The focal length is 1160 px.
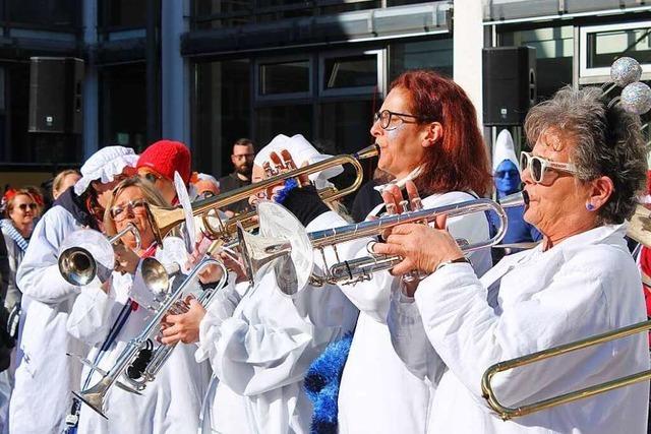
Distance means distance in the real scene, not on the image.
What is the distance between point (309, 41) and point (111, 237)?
9243 millimetres

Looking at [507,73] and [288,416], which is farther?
[507,73]

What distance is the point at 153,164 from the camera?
16.6 ft

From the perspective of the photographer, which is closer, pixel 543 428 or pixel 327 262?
pixel 543 428

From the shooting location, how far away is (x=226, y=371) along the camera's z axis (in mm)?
3564

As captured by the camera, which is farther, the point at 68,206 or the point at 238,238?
the point at 68,206

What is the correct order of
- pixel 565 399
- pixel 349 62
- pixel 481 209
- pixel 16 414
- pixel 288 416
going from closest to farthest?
pixel 565 399 → pixel 481 209 → pixel 288 416 → pixel 16 414 → pixel 349 62

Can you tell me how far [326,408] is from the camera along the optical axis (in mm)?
3441

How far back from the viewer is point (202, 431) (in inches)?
149

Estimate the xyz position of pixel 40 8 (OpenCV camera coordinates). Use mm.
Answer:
(-4146, -3030, 16797)

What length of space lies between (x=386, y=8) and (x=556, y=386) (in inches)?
425

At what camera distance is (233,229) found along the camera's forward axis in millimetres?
3922

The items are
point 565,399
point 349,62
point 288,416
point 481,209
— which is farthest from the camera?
point 349,62

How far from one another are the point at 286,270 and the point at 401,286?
31 cm

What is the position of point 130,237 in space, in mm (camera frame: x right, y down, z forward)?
(-755, 79, 4480)

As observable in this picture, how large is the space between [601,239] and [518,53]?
21.3ft

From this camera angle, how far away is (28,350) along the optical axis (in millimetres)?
5699

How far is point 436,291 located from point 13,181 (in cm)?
1249

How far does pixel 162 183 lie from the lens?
5008 millimetres

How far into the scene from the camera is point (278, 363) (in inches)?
140

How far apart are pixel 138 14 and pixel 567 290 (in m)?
14.2

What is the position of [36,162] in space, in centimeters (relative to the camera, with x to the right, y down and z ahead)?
(-425, -81, 1697)

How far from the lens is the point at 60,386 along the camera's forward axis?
5.59 m
